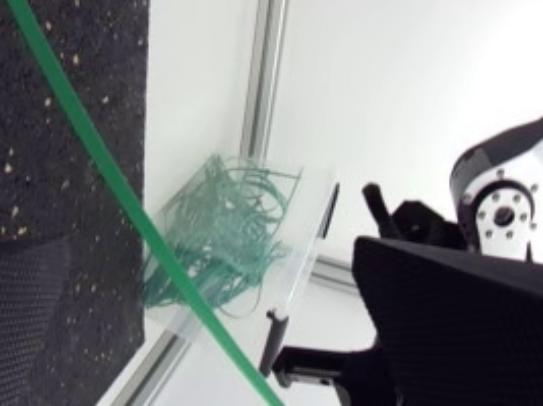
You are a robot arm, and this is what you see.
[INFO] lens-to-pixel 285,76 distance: 74.5 cm.
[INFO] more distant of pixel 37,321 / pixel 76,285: Pixel 76,285.
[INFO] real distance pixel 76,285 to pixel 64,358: 7.9 cm.
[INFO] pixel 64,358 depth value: 37.8 cm.
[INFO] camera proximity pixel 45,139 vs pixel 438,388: Pixel 438,388.
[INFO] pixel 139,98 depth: 37.3 cm.
